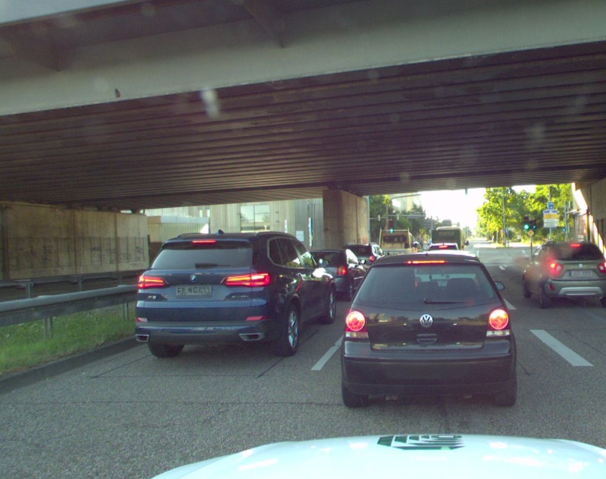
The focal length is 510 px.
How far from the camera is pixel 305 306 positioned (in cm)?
818

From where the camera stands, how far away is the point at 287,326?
7353 millimetres

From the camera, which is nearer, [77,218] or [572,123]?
[572,123]

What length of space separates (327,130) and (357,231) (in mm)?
18923

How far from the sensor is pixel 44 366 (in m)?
7.02

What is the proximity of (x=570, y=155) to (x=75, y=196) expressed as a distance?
2901 cm

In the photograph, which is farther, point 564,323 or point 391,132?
point 391,132

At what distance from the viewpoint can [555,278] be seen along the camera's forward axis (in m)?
10.4

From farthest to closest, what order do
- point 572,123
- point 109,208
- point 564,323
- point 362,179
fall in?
1. point 109,208
2. point 362,179
3. point 572,123
4. point 564,323

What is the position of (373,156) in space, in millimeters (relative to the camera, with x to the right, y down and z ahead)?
(3041, -3379, 21108)

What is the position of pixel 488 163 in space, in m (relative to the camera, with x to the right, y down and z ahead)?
(8.74, -3.56, 22.86)

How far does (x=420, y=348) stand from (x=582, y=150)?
1889cm

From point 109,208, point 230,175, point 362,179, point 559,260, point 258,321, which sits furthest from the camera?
point 109,208

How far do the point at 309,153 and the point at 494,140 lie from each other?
22.9 ft

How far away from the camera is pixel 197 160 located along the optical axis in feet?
70.2

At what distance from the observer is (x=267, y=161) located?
2214cm

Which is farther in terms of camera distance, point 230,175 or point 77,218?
point 77,218

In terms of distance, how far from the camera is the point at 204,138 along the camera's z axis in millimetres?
17160

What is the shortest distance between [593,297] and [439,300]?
7773mm

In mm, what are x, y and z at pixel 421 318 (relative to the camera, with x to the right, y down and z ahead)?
(1022, 660, 4247)

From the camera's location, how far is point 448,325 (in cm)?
426

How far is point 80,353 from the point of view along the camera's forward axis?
7.73 m

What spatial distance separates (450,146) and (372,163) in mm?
4550
